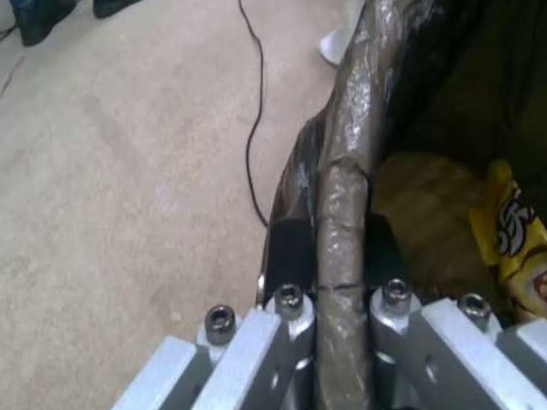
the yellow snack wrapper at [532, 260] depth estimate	225 millimeters
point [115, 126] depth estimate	1005 millimeters
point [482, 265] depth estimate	254 millimeters
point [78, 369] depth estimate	640 millimeters
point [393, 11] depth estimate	129 millimeters
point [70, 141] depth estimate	1003 millimeters
